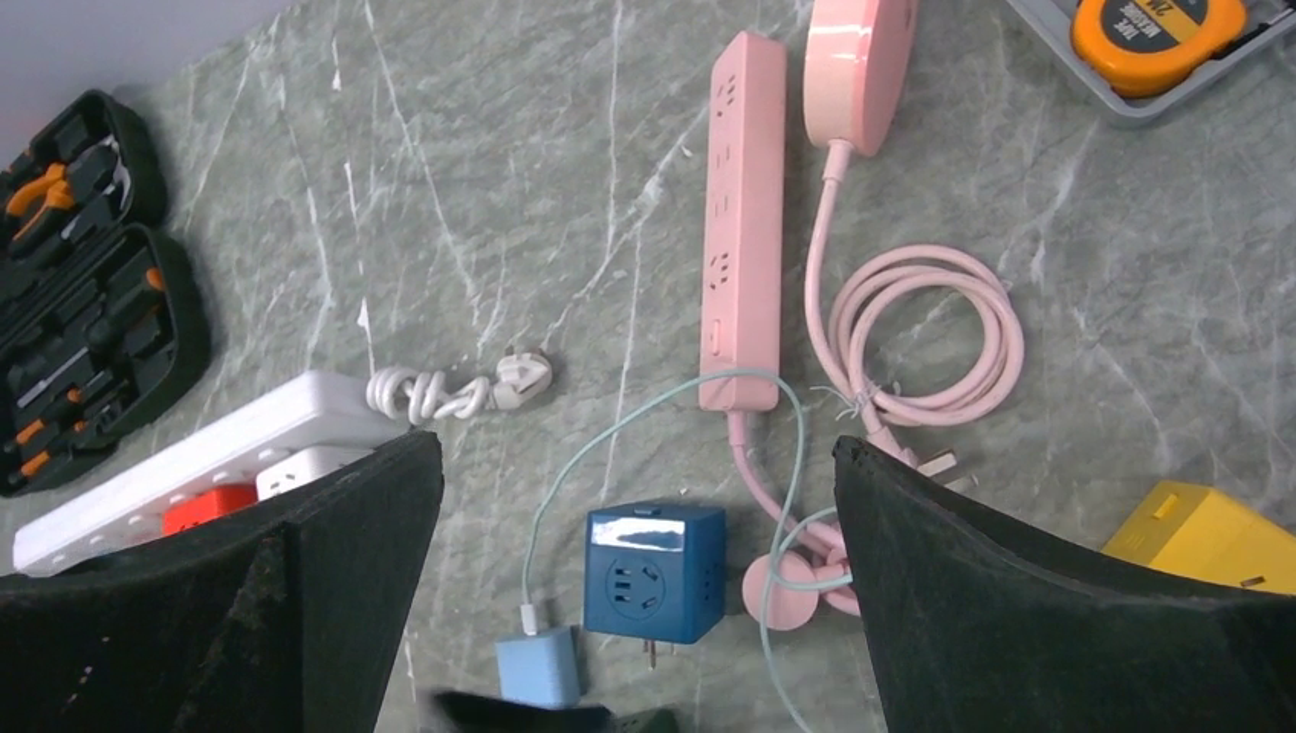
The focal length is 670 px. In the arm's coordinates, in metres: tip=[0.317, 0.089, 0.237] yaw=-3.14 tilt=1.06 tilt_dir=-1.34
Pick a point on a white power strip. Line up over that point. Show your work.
White power strip: at (312, 413)
Spot straight below the gripper: (812, 454)
Gap right in the image ≈ -0.271 m
Gap up in the image ≈ 0.023 m
Image right, in the arm's axes = (cos(yaw), sin(yaw)) = (cos(-3.14), sin(-3.14)) = (-1.000, -0.002)
Image up, in the arm's axes = (-sin(yaw), cos(yaw)) = (0.002, -1.000)
Move = gap right * image right + gap up * image up = -0.271 * (-1.000, -0.002) + 0.023 * (0.002, -1.000) = (0.271, -0.022) m
Target = tip + move = (0.317, 0.089) + (0.271, -0.022) = (0.588, 0.067) m
Distance to move = sqrt(0.271^2 + (-0.022)^2) = 0.272 m
Lined up to begin with (within 0.02 m)? 0.272 >= 0.02, so no
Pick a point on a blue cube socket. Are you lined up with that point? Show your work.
Blue cube socket: at (654, 542)
Spot straight below the gripper: (812, 454)
Gap right in the image ≈ -0.066 m
Gap up in the image ≈ -0.043 m
Image right, in the arm's axes = (cos(yaw), sin(yaw)) = (cos(-3.14), sin(-3.14)) = (-1.000, -0.002)
Image up, in the arm's axes = (-sin(yaw), cos(yaw)) = (0.002, -1.000)
Move = gap right * image right + gap up * image up = -0.066 * (-1.000, -0.002) + (-0.043) * (0.002, -1.000) = (0.066, 0.043) m
Target = tip + move = (0.317, 0.089) + (0.066, 0.043) = (0.383, 0.132) m
Distance to move = sqrt(0.066^2 + 0.043^2) = 0.079 m
Lined up (within 0.02 m)? 0.079 >= 0.02, so no
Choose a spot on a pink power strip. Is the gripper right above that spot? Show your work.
Pink power strip: at (749, 72)
Spot straight below the gripper: (812, 454)
Gap right in the image ≈ -0.018 m
Gap up in the image ≈ 0.198 m
Image right, in the arm's axes = (cos(yaw), sin(yaw)) = (cos(-3.14), sin(-3.14)) = (-1.000, -0.002)
Image up, in the arm's axes = (-sin(yaw), cos(yaw)) = (0.002, -1.000)
Move = gap right * image right + gap up * image up = -0.018 * (-1.000, -0.002) + 0.198 * (0.002, -1.000) = (0.018, -0.198) m
Target = tip + move = (0.317, 0.089) + (0.018, -0.198) = (0.335, -0.109) m
Distance to move = sqrt(0.018^2 + (-0.198)^2) = 0.199 m
Lined up (within 0.02 m)? 0.199 >= 0.02, so no
